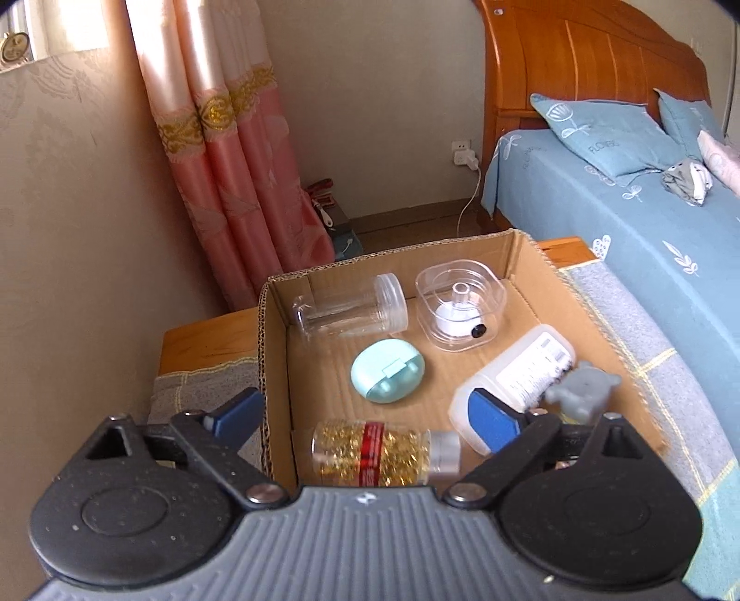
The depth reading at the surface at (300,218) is 92.7 centimeters.
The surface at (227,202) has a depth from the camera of 49.2 centimeters.
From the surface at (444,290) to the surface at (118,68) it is 52.8 centimeters.
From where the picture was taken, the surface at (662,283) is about 52.3 centimeters away.
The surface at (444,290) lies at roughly 29.8 centimeters from the camera.
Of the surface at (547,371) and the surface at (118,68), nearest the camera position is the surface at (547,371).
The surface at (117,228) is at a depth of 31.9 centimeters.
